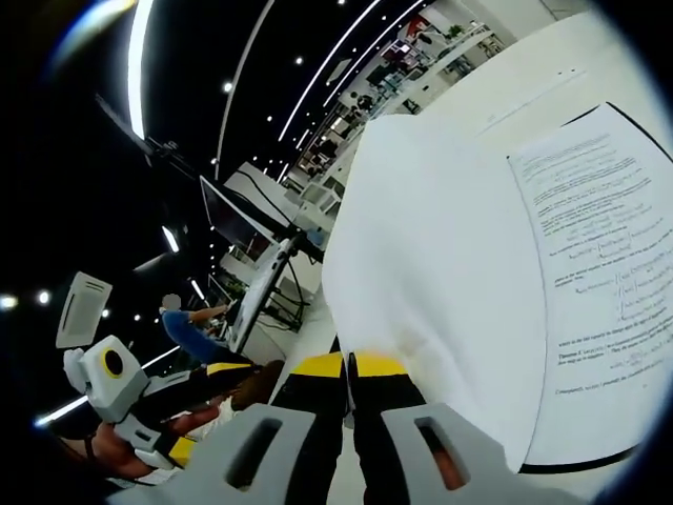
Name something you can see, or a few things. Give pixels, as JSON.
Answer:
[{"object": "lifted page", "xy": [442, 241]}]

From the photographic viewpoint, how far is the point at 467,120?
0.367 meters

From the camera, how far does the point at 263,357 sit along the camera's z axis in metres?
1.600

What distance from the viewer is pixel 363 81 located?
451.0 centimetres

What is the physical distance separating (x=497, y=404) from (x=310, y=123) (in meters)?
6.298

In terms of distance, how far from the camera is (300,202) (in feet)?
11.925

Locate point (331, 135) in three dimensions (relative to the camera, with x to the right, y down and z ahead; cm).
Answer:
(-34.5, -321.4, 520.8)

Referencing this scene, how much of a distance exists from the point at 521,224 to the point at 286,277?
6.405 ft

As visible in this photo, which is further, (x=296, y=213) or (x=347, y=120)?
(x=347, y=120)

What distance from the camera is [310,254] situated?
648mm

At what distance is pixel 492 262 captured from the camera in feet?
0.516

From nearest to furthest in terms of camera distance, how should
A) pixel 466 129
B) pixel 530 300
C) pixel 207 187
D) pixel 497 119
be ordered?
pixel 530 300 < pixel 497 119 < pixel 466 129 < pixel 207 187

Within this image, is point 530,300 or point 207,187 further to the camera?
point 207,187

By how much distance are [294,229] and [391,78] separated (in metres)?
5.257

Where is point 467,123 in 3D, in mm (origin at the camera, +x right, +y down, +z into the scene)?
(261, -286, 359)

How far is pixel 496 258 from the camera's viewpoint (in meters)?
0.157

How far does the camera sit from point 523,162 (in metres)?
0.172

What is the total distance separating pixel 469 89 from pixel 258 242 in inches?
30.08
